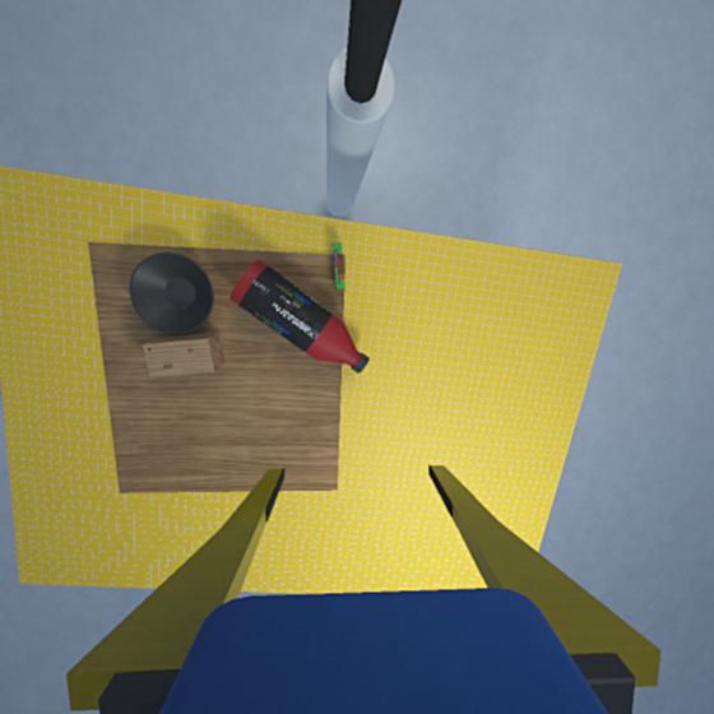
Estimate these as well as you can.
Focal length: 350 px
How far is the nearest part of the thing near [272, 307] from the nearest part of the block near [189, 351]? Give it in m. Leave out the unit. 0.06
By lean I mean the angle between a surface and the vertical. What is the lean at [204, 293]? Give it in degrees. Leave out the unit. 50
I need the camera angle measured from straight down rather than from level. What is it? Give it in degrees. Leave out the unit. 14
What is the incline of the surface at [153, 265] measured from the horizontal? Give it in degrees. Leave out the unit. 41
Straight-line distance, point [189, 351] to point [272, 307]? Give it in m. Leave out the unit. 0.14
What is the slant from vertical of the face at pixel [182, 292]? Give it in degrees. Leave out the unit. 90
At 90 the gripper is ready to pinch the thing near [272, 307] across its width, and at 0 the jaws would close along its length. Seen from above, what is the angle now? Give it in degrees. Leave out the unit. 38
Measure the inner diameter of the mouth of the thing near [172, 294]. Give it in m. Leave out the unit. 0.11
